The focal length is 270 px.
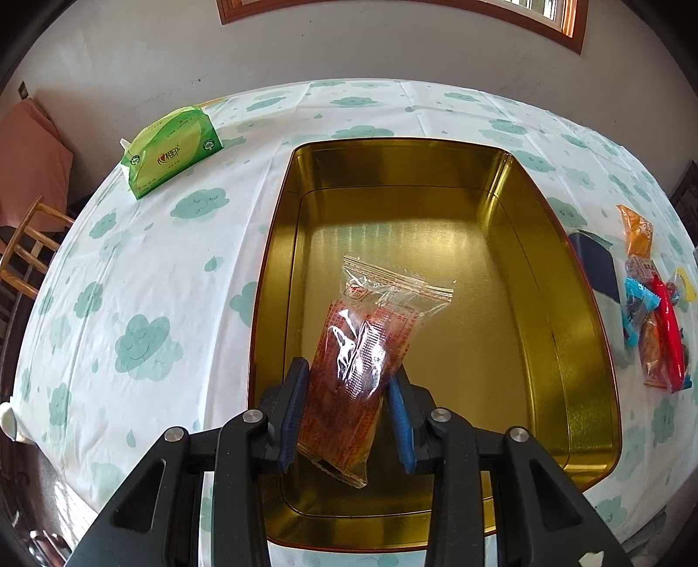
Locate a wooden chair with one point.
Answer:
[26, 253]

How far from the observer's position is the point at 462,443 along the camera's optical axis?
63 millimetres

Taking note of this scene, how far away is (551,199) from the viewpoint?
0.211 meters

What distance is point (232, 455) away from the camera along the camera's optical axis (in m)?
0.058

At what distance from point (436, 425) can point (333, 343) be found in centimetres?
5.5

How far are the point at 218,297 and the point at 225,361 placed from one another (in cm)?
4.8

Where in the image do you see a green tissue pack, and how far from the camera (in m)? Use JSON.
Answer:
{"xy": [172, 150], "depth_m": 0.238}

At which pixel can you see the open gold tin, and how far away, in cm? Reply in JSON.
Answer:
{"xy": [563, 314], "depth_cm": 11.9}

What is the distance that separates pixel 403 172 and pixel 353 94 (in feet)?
0.887

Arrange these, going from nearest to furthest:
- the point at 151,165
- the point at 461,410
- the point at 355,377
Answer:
the point at 355,377 → the point at 461,410 → the point at 151,165

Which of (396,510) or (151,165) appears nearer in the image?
(396,510)

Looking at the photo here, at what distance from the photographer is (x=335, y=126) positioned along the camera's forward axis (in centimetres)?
28.3

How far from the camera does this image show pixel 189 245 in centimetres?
20.3

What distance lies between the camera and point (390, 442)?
12.5 centimetres

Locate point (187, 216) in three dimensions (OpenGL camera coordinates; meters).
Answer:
(-0.157, 0.079, -0.223)

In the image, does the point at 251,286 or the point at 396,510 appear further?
the point at 251,286

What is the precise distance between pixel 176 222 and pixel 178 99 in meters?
1.302

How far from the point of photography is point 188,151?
0.252 meters

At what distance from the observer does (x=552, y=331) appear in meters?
0.130

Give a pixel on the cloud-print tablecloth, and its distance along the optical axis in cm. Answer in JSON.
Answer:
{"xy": [144, 305], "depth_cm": 17.7}

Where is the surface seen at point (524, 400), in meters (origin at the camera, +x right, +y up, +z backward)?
(0.108, -0.063, -0.130)
